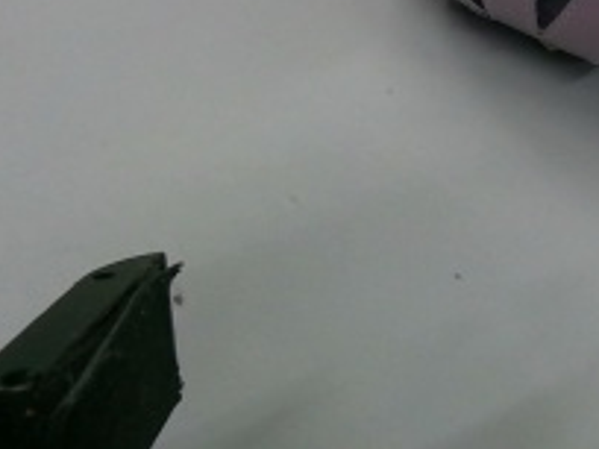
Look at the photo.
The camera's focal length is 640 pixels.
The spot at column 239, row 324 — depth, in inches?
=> 5.1 inches
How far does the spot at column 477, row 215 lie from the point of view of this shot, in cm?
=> 14.1 centimetres
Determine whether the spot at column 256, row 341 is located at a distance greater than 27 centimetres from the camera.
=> No
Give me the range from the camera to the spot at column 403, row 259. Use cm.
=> 13.6 centimetres
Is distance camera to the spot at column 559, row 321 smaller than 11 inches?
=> Yes
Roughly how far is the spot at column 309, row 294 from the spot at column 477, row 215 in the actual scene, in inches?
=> 1.7 inches
